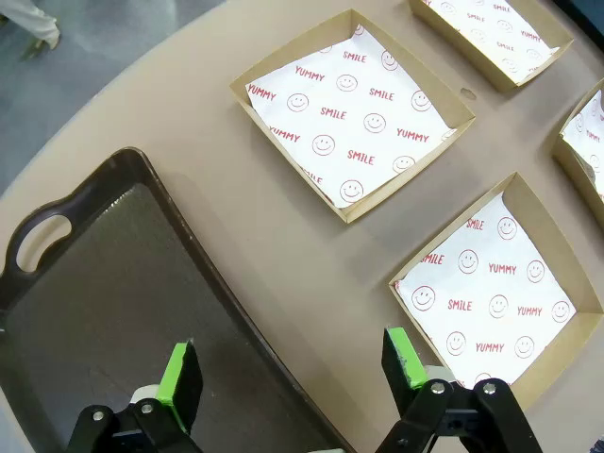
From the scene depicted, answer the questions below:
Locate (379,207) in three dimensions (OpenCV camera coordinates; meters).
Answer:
(0.063, -0.020, 0.253)

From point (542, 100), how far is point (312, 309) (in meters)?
0.293

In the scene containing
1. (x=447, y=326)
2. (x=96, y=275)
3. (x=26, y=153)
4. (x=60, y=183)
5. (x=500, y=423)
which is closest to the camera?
(x=500, y=423)

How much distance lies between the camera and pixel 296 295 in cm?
24.8

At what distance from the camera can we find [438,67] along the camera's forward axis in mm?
269

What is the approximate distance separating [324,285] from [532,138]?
0.230m

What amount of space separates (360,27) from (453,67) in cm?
9.4

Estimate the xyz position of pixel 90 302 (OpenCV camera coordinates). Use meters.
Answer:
(-0.180, 0.061, 0.257)

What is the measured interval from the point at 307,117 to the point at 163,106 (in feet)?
0.443

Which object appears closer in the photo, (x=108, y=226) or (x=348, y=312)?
(x=348, y=312)

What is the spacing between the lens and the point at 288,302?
0.247m

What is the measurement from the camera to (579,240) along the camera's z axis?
0.231m

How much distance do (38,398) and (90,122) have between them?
0.291m

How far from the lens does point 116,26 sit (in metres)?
1.139

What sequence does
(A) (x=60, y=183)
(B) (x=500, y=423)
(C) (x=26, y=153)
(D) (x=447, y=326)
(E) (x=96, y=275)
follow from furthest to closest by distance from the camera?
(C) (x=26, y=153) → (A) (x=60, y=183) → (E) (x=96, y=275) → (D) (x=447, y=326) → (B) (x=500, y=423)

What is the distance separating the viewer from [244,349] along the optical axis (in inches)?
9.41

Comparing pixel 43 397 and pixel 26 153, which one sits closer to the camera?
pixel 43 397

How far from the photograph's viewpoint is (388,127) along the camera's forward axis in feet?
0.848

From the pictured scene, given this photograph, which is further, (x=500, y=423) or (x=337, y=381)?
(x=337, y=381)

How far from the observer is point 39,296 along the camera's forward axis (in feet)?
0.868

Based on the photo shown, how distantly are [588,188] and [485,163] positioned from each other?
0.102 meters

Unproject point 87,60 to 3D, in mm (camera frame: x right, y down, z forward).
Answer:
(-879, -725, 1122)

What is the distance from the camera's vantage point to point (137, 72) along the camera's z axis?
0.298 meters
